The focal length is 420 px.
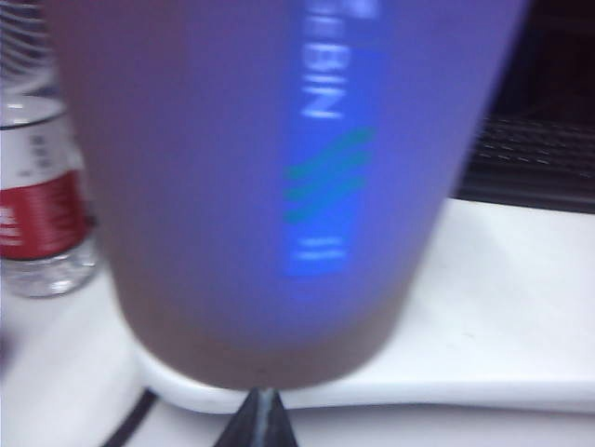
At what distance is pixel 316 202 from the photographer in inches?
4.89

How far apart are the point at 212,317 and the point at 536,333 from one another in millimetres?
180

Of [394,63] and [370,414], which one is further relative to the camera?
[370,414]

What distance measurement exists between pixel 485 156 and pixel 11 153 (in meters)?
0.353

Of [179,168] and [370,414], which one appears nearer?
[179,168]

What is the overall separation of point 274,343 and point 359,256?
2.02 inches

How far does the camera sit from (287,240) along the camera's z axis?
0.435 ft

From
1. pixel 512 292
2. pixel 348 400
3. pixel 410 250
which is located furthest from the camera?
pixel 512 292

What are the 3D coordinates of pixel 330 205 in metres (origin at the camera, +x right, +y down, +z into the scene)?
(0.007, -0.006, 0.126)

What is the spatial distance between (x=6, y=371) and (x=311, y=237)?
7.98 inches

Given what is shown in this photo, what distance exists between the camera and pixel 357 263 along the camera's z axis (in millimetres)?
146

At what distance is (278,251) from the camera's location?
0.444 ft

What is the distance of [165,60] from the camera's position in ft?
0.335

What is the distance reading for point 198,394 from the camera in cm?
18.6

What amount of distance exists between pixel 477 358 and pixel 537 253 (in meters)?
0.125

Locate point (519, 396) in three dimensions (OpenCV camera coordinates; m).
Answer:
(0.105, 0.084, 0.209)

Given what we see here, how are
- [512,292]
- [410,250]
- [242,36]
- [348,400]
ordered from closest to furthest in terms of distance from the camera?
[242,36] → [410,250] → [348,400] → [512,292]

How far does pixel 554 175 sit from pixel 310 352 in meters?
0.309

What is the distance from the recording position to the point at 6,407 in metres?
0.209

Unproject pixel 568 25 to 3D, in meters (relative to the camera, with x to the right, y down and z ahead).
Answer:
(0.281, -0.212, 0.451)

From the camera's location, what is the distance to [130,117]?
11.6 cm

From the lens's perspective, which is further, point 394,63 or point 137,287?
point 137,287

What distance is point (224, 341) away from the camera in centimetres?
16.7
